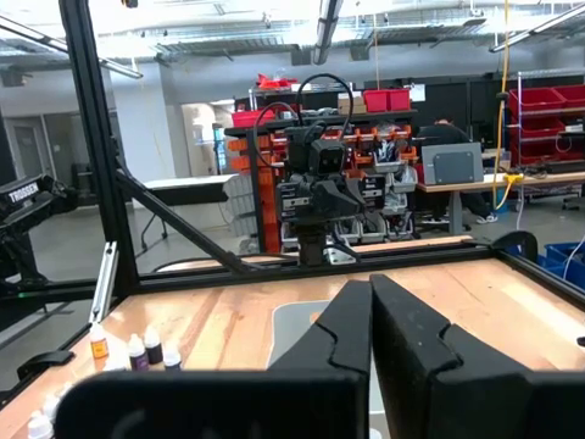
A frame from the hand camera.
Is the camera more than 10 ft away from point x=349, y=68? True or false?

True.

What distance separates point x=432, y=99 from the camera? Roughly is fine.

15 ft, roughly.

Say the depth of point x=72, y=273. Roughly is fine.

Roughly 11 ft from the viewpoint.

